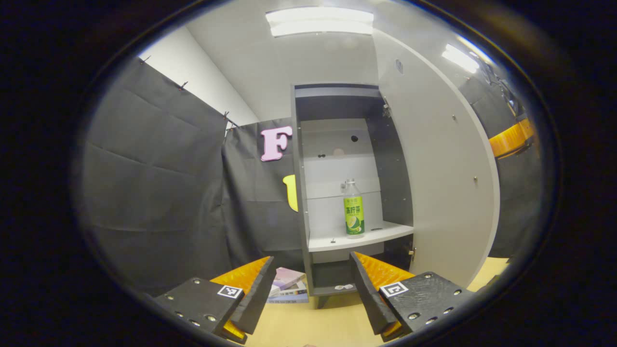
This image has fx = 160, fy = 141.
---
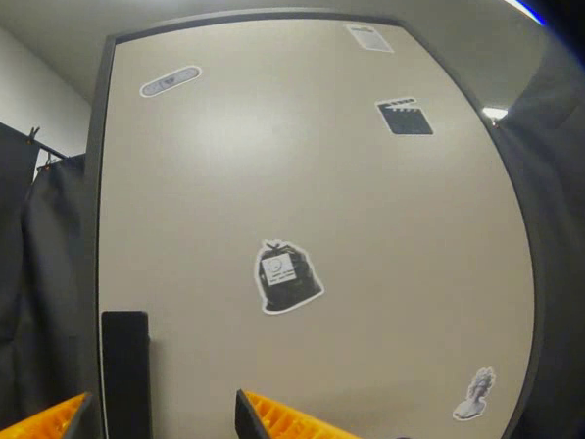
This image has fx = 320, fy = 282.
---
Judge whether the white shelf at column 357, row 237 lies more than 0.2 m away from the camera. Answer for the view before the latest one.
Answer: Yep
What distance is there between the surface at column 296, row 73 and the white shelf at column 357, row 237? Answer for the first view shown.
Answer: That's roughly 2.452 m.
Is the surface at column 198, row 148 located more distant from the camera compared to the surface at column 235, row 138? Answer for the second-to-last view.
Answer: Nope
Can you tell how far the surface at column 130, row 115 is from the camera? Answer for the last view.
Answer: It's 0.261 m away.
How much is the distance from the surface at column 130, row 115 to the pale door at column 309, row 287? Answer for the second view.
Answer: ~0.239 m
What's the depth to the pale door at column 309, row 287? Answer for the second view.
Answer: Its depth is about 0.207 m.
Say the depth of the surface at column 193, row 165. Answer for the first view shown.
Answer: The surface at column 193, row 165 sits about 0.799 m away.
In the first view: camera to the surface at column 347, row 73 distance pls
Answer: I'd estimate 1.859 m.
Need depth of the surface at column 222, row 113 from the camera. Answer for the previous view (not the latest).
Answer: Estimated at 1.254 m.
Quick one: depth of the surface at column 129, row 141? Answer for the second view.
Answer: Depth: 0.250 m.
